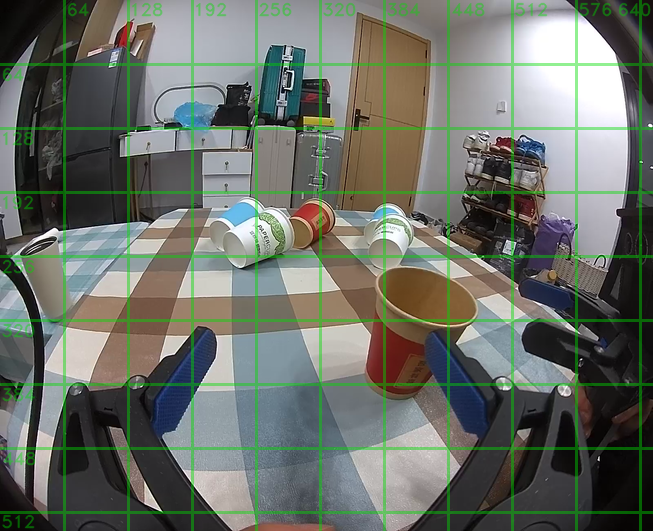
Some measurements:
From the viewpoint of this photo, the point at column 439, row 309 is 0.2 m away.
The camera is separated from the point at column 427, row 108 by 2.3 m.
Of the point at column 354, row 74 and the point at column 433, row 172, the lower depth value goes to the point at column 354, row 74.
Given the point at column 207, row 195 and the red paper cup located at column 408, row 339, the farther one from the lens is the point at column 207, row 195.
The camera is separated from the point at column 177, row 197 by 1.9 m.
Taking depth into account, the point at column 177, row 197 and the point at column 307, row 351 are 2.1 m apart.
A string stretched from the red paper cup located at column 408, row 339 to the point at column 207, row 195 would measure 1.8 m.
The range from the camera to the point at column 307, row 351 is 0.2 m.
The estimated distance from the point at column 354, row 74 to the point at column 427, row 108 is 1.0 m.
